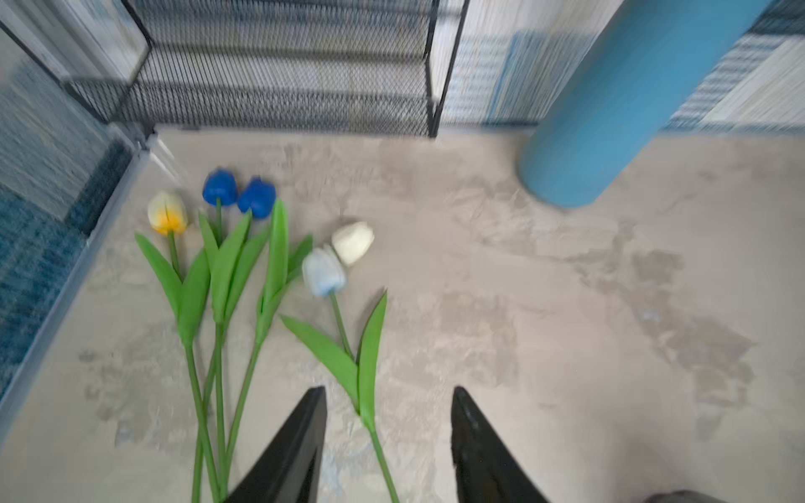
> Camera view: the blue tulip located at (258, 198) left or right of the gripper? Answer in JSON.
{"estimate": "left"}
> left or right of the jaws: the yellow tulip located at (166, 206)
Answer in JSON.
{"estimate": "left"}
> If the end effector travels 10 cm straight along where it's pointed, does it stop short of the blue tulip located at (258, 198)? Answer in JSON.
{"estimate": true}
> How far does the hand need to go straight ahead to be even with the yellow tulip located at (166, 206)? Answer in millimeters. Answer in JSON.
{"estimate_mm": 214}
